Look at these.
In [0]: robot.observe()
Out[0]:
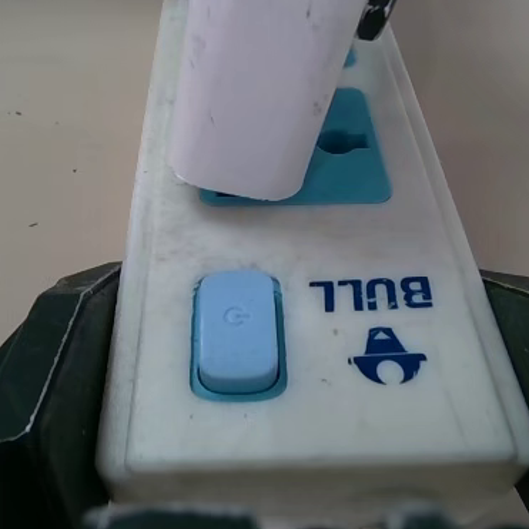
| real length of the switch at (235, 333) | 0.018 metres |
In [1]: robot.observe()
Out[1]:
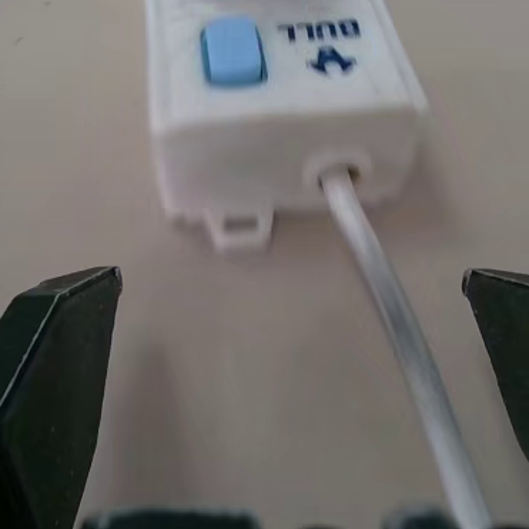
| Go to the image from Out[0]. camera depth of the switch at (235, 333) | 0.077 metres |
